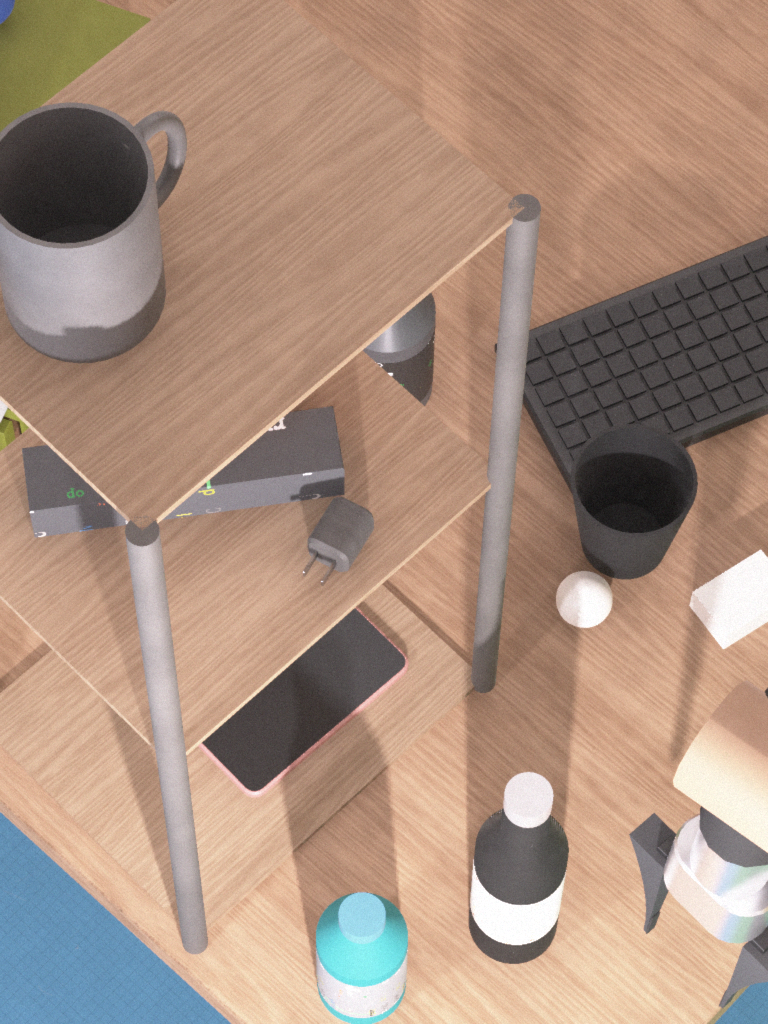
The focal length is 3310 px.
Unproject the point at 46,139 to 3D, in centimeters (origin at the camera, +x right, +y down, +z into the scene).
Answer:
(-17.0, -18.8, 166.9)

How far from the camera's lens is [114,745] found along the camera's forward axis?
228.8 cm

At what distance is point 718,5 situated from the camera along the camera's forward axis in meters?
2.576

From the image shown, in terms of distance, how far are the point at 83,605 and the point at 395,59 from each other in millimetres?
714

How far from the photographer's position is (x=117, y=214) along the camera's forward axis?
1730 mm

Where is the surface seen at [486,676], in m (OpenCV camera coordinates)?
(0.071, 0.114, 2.288)

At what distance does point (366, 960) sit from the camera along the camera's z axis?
2.115m

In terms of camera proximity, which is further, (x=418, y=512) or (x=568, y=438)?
(x=568, y=438)

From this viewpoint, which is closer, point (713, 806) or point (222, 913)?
point (713, 806)

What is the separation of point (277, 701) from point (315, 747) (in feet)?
0.141

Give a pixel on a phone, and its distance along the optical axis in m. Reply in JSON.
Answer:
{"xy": [306, 704], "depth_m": 2.294}

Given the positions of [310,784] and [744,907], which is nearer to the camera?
[744,907]

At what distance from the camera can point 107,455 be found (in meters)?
1.690

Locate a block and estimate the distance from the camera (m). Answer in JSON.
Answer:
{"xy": [734, 600], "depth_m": 2.321}

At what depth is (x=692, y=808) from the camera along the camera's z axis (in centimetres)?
227.7

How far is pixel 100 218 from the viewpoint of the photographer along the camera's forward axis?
1740mm

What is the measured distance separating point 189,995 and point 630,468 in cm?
104.1

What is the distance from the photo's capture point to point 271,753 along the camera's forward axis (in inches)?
89.65

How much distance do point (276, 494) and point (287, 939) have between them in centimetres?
37.0
